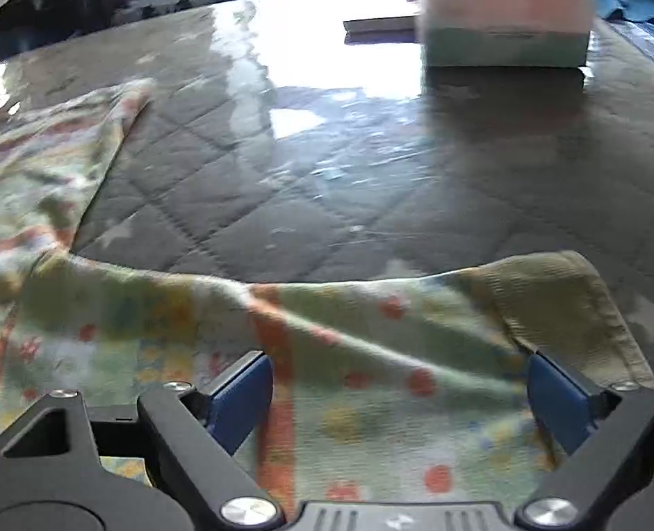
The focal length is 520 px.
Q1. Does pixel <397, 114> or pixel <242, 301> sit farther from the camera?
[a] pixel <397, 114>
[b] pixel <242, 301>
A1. a

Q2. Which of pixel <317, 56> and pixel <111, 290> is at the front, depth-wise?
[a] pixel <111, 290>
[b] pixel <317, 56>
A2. a

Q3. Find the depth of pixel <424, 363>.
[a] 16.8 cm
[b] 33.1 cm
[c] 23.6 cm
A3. a

